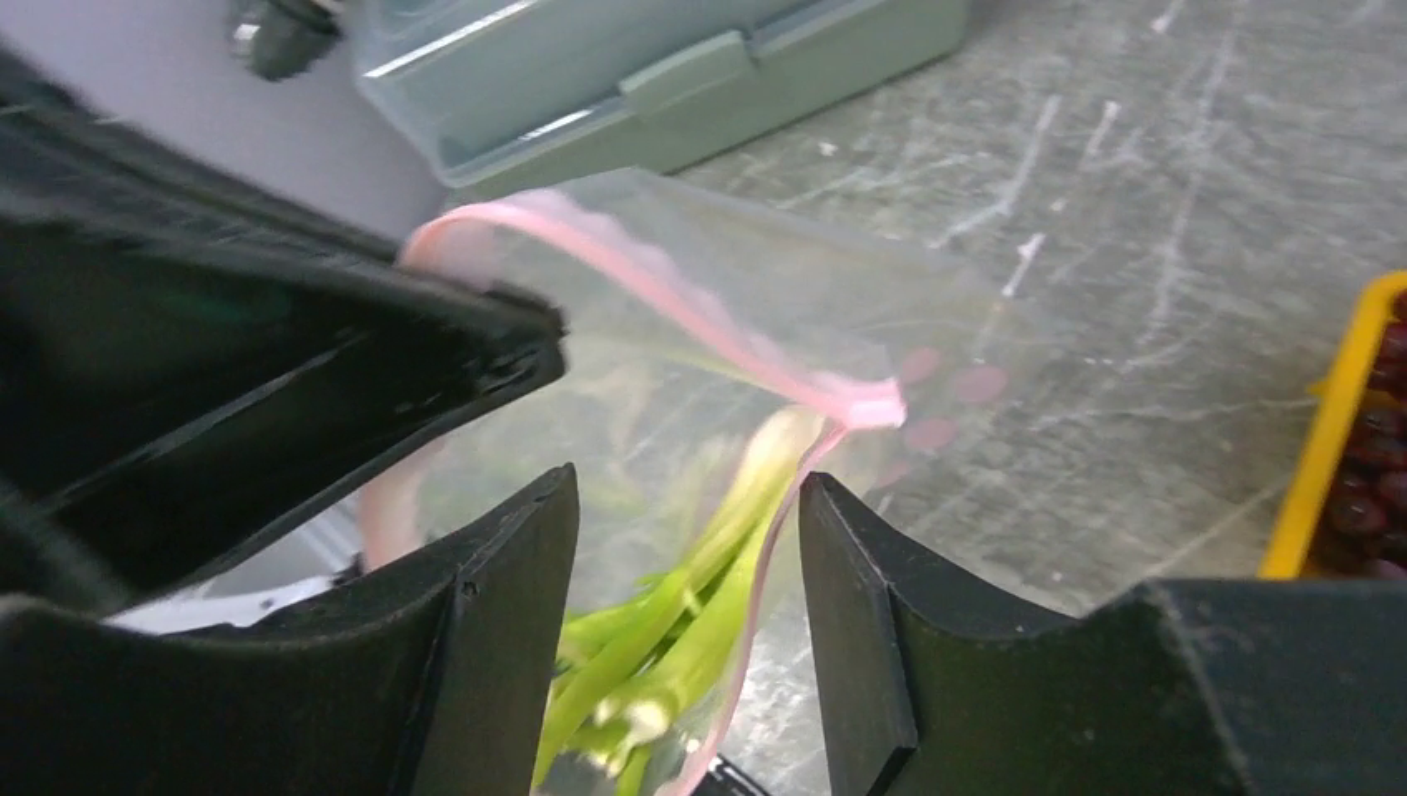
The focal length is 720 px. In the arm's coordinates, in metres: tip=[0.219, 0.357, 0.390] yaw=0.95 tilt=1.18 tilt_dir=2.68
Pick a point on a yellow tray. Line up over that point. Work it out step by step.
Yellow tray: at (1341, 390)
Going straight down, the gripper lands at: (907, 568)
Offset right in the picture: about 0.240 m
Offset up in the picture: about 0.086 m
Picture right, in the arm's axes = (cos(yaw), sin(yaw)) = (cos(0.95), sin(0.95)) = (0.582, 0.813)
Picture up, in the arm's axes = (-sin(yaw), cos(yaw)) = (-0.813, 0.582)
Move = offset right * picture right + offset up * picture up = 0.240 * (0.582, 0.813) + 0.086 * (-0.813, 0.582) = (0.070, 0.245) m
New position = tip + move = (0.219, 0.357) + (0.070, 0.245) = (0.289, 0.602) m
Length of the move = sqrt(0.070^2 + 0.245^2) = 0.255 m
Lined up to begin with (within 0.02 m)? 0.255 >= 0.02, so no
